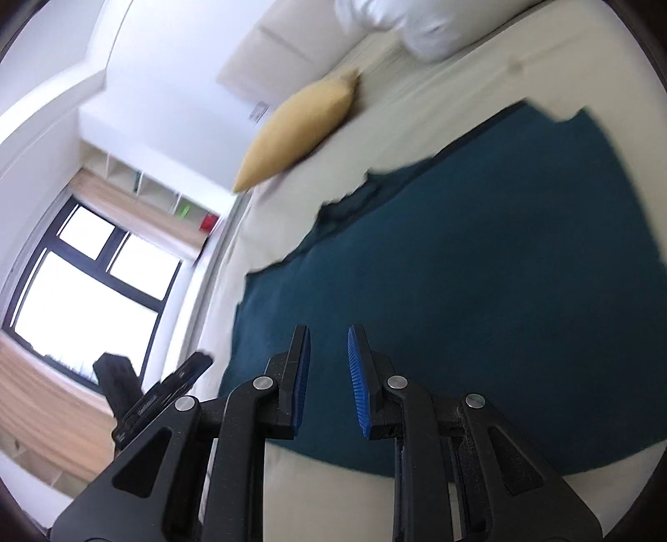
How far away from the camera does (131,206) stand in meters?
2.35

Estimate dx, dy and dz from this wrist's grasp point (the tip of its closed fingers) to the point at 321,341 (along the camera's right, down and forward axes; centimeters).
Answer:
(-0.5, 2.0, 6.6)

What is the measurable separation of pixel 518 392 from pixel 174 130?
2.96m

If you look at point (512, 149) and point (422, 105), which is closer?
point (512, 149)

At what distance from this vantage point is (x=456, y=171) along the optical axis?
15.6 cm

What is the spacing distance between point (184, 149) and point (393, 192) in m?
2.75

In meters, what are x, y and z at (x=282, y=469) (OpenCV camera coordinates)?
(-0.036, 0.163, 0.161)

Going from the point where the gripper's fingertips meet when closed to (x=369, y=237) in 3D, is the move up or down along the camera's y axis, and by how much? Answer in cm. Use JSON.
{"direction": "up", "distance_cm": 6.2}

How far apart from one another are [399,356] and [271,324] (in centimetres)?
16.6

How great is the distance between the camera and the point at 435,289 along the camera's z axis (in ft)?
0.45

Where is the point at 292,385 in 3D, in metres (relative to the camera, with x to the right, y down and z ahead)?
(-0.012, 0.041, 0.084)

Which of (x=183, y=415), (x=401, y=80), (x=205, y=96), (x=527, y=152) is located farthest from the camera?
(x=205, y=96)

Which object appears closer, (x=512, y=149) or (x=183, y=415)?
(x=183, y=415)

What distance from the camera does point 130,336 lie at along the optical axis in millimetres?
2220

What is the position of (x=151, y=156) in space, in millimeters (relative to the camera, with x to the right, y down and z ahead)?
(-1843, -1195, 2051)

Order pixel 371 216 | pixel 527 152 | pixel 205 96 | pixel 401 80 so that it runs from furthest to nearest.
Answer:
pixel 205 96 > pixel 401 80 > pixel 371 216 > pixel 527 152

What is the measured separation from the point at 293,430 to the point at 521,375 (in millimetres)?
93

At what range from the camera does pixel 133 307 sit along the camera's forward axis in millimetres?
2365

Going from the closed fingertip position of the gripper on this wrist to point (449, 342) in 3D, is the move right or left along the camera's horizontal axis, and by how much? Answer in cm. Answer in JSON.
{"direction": "right", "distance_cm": 6.1}

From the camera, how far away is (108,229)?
2355 mm

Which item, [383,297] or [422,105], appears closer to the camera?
[383,297]

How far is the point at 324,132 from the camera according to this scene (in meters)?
0.46

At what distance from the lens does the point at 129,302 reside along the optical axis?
2349 millimetres

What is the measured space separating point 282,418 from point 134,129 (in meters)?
3.03

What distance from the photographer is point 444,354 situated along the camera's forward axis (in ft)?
0.38

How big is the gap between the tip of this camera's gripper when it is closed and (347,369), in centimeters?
4.8

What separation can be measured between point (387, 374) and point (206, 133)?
112.19 inches
